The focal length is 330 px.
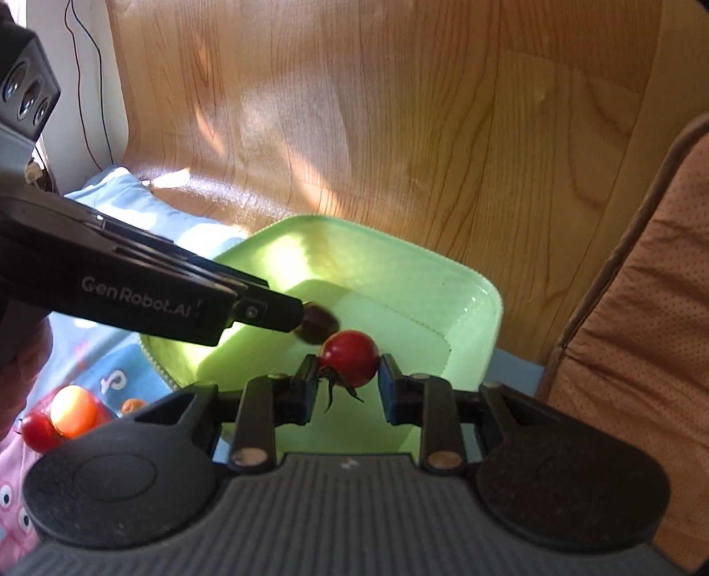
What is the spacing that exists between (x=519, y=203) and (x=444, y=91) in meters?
0.091

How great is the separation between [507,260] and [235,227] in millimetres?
262

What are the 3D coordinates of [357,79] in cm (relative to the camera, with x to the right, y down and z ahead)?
(0.8, -14.7, 20.4)

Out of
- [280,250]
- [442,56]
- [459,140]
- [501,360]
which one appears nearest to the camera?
[442,56]

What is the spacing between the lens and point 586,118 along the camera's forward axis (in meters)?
0.135

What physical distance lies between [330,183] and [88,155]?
0.610 metres

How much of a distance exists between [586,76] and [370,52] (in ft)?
0.457

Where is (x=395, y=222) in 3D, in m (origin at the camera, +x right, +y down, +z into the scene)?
(0.042, -0.052, 0.275)

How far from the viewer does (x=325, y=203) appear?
30.5 centimetres

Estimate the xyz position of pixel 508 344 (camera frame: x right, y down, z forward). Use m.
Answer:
(0.127, 0.047, 0.235)

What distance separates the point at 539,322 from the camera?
0.758 feet

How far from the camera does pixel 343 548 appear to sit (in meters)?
0.035

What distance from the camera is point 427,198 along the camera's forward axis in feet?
0.801

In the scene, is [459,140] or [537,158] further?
[459,140]

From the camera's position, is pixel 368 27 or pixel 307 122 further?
pixel 307 122

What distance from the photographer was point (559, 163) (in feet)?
0.543

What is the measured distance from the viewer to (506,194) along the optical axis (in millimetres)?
203

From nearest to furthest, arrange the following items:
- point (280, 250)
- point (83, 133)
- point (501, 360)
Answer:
point (501, 360) → point (280, 250) → point (83, 133)

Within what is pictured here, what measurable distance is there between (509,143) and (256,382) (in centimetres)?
19.6

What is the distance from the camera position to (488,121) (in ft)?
0.576

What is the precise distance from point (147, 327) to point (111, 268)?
2.0cm

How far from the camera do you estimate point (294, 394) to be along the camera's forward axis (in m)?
0.098

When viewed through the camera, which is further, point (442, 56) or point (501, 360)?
point (501, 360)
